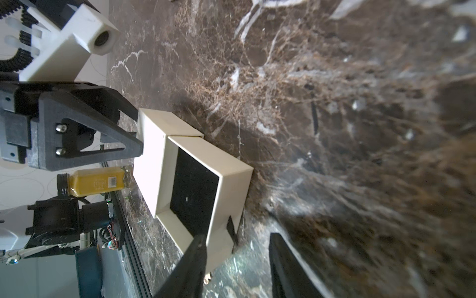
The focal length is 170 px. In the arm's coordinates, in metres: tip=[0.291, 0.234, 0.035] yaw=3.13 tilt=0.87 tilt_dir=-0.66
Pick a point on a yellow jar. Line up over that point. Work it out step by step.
Yellow jar: at (91, 181)
Where the gripper would land: (264, 228)
Gap right in the picture ≈ -0.380 m
Gap up in the picture ≈ -0.010 m, after correcting for the viewing angle (in raw pixels, the point is above the landing spot)
Picture right, in the arm's axes = (cos(yaw), sin(yaw)) = (cos(3.13), sin(3.13)) = (-1.000, 0.012)
Picture up, in the arm's axes = (-sin(yaw), cos(yaw)) = (-0.012, -1.000)
Move = gap right · picture right + gap up · picture up = -0.380 · (-1.000, 0.012) + (-0.010) · (-0.012, -1.000) = (0.380, 0.005) m
New position = tip + move = (0.291, 0.234) + (0.380, 0.005) = (0.671, 0.239) m
Distance to move = √(0.380² + 0.005²) = 0.380 m
Already lined up (within 0.02 m)? 0.380 ≥ 0.02, so no
